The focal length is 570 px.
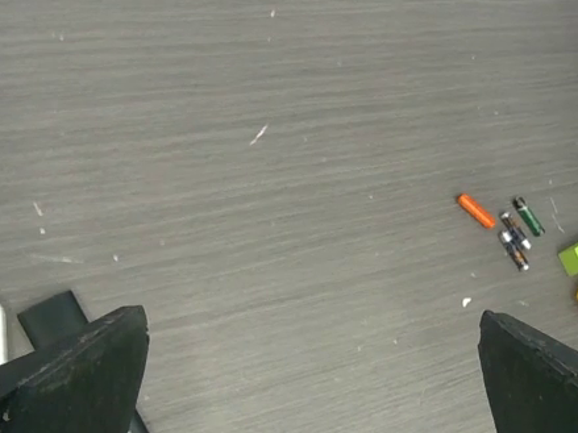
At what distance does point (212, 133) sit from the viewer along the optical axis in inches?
19.37

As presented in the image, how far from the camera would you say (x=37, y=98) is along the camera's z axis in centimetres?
46.0

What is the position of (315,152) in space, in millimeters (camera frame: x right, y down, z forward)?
(25, -57, 515)

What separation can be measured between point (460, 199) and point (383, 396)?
0.20 meters

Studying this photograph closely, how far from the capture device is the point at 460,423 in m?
0.48

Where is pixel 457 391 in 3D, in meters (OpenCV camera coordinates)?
(0.150, 0.156, 0.489)

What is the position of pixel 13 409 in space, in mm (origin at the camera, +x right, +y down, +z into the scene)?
(-41, 29, 86)

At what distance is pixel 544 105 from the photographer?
60.7 cm

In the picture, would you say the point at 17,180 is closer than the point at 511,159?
Yes

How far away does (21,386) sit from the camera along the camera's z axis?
0.299ft

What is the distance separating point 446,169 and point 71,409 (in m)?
0.49

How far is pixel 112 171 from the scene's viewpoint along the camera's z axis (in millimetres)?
461

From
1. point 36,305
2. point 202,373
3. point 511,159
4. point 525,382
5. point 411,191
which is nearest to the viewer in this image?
point 525,382

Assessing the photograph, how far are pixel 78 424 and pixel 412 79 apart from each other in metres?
0.52

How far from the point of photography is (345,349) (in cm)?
47.3

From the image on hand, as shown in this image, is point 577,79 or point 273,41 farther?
point 577,79

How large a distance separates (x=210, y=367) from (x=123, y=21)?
0.30m

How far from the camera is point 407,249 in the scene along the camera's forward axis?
0.51 m

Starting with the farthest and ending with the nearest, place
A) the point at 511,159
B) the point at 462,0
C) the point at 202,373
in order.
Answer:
the point at 462,0
the point at 511,159
the point at 202,373

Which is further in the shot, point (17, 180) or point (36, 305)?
point (17, 180)

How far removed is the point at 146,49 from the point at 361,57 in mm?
200

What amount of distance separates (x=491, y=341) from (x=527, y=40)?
0.58 meters

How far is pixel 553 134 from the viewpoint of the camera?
1.967 feet
